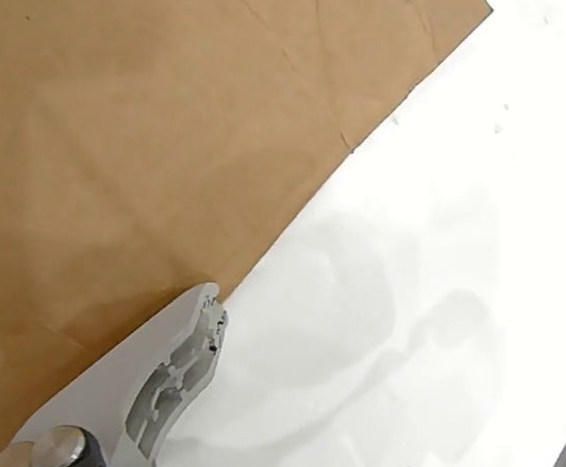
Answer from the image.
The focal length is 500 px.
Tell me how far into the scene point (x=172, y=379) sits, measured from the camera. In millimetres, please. 106 millimeters
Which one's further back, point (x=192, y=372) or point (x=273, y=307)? Point (x=273, y=307)
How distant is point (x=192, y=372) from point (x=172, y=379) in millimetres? 9 millimeters
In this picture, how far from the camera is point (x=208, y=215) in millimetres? 131 millimeters
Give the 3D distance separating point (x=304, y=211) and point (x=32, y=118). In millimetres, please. 63 millimeters
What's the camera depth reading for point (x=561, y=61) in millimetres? 180 millimeters
